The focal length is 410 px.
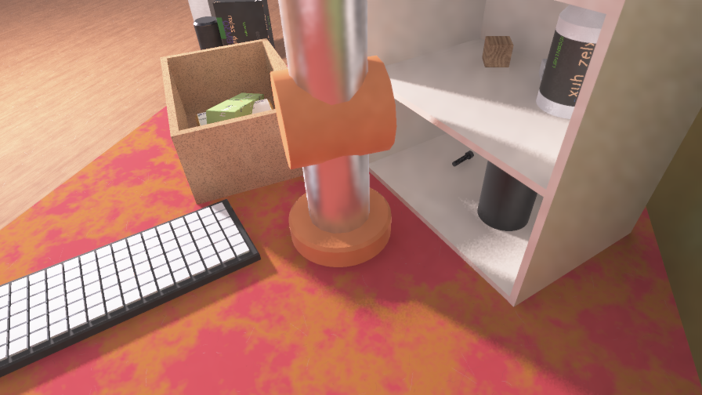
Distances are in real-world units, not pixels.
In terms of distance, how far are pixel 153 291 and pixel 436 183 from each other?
1.341 feet

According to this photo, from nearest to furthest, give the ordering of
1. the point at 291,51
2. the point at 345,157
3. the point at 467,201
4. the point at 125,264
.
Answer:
the point at 291,51, the point at 345,157, the point at 125,264, the point at 467,201

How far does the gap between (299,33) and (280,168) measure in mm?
306

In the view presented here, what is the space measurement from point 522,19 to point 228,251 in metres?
0.502

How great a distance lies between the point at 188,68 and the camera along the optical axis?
2.553 feet

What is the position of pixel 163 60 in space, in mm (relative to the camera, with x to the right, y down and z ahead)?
(-339, -247, 746)

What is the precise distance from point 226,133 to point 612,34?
458 mm

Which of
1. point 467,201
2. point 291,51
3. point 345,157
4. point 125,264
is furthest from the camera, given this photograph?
point 467,201

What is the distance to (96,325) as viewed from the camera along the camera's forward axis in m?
0.454

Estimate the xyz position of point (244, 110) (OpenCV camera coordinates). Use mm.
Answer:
(-177, -145, 687)

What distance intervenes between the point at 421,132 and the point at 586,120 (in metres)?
0.388

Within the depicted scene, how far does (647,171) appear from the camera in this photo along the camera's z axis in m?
0.445

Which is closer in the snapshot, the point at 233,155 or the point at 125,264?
the point at 125,264

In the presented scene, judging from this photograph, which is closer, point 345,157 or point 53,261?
point 345,157

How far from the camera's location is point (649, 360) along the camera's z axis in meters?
0.410

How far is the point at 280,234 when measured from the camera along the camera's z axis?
567mm

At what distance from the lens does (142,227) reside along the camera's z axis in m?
0.589

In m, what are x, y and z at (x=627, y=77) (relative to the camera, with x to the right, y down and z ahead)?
(0.208, -0.090, 0.310)

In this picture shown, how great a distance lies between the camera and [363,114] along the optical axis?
0.406 meters

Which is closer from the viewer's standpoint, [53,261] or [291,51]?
[291,51]

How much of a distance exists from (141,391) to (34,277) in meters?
0.224

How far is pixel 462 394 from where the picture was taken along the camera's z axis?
0.394 m

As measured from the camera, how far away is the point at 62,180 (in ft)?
5.709
